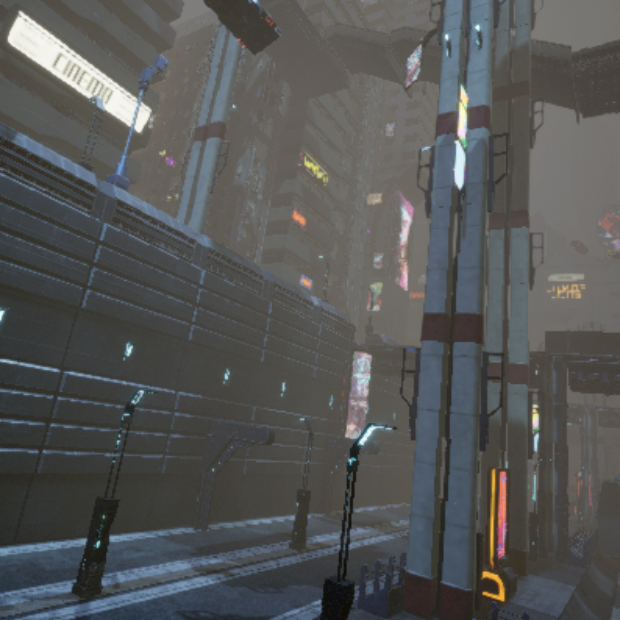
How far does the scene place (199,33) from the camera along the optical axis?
5471 centimetres

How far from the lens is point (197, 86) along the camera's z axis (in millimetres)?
52198

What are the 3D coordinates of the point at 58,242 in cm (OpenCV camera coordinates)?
(-940, -254, 1783)

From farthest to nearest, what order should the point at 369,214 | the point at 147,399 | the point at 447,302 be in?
the point at 369,214 > the point at 147,399 > the point at 447,302

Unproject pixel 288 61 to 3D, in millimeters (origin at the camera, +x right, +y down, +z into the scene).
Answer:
(-2185, -24063, 46212)

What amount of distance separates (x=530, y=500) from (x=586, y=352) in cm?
4345

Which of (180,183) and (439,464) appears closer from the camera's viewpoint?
(439,464)

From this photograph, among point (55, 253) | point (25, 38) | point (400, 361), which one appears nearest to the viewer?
point (55, 253)

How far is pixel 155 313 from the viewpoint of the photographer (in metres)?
22.0

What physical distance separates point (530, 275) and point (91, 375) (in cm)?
2359

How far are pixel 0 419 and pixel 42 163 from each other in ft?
30.3

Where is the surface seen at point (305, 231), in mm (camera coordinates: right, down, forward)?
(-628, -8265, 51245)

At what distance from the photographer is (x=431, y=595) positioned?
1767 cm

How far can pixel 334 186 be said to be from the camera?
56.2 m

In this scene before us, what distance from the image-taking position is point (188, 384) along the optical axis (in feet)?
78.9

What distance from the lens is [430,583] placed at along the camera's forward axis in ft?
57.7

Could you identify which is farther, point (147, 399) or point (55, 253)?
point (147, 399)

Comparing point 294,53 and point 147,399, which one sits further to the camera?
point 294,53

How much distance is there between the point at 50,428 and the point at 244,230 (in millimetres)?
29603

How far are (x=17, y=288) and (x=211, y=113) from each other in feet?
61.2

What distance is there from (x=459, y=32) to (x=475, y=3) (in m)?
1.45

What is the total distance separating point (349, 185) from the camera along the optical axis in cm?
6233

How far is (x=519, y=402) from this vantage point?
2763 centimetres
